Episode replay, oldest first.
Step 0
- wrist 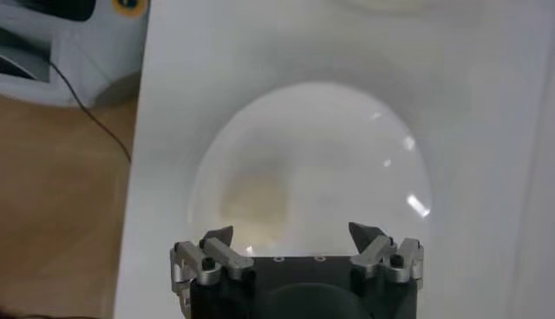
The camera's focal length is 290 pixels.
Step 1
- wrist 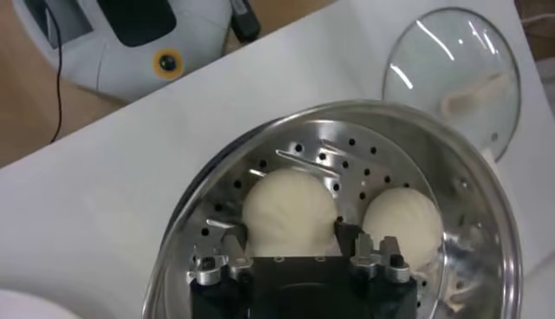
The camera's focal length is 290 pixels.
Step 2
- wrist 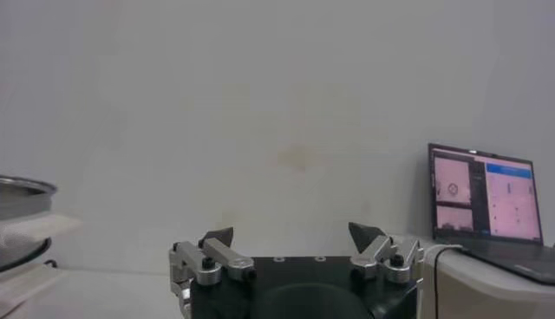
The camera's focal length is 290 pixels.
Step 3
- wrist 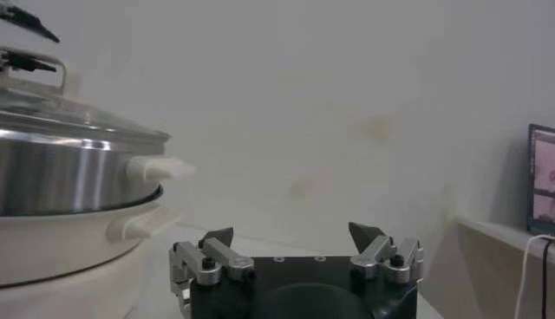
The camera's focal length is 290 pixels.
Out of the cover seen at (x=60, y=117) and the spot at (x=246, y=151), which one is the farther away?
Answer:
The spot at (x=246, y=151).
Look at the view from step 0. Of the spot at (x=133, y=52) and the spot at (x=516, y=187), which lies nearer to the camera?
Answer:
The spot at (x=516, y=187).
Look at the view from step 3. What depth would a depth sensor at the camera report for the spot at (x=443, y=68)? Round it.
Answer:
About 69 centimetres.
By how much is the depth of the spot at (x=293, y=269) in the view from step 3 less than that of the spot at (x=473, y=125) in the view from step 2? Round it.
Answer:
68 centimetres.
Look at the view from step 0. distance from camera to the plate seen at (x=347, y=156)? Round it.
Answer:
About 37 centimetres.
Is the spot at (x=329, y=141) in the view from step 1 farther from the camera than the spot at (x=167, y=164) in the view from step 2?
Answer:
No.
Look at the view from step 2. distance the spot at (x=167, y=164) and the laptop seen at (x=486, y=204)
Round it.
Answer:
About 83 centimetres.
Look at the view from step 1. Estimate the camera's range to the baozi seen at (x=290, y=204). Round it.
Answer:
About 23 centimetres.
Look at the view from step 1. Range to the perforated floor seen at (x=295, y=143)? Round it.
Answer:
About 25 centimetres.
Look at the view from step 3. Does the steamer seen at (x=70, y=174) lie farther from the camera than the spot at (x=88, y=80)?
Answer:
No.
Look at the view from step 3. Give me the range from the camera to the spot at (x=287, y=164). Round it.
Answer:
About 69 centimetres.
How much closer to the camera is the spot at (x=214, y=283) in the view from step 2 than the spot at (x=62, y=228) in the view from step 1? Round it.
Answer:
19 centimetres.
